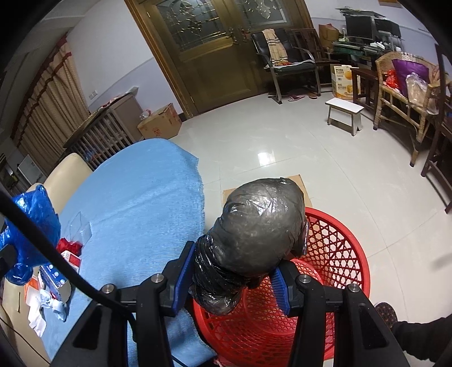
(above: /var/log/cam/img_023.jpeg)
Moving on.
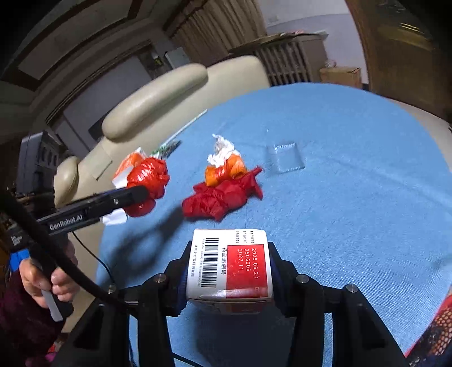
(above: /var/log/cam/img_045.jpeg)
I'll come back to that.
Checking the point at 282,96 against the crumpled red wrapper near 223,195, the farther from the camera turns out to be the point at 282,96.
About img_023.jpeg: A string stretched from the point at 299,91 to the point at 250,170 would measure 1.65 metres.
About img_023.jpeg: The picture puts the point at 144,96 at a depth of 2.00 metres.
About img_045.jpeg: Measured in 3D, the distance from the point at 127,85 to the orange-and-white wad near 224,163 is 4.51 metres.
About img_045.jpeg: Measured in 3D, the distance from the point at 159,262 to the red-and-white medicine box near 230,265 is 0.19 metres.
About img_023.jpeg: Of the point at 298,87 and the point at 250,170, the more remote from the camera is the point at 298,87.
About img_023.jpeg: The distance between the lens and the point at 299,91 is 1.87 metres.
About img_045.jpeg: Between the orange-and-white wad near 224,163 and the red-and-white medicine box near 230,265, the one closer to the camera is the red-and-white medicine box.
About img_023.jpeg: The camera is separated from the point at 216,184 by 1.22 metres.
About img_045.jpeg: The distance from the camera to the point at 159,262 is 0.23 metres.
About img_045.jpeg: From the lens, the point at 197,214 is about 0.24 metres away.
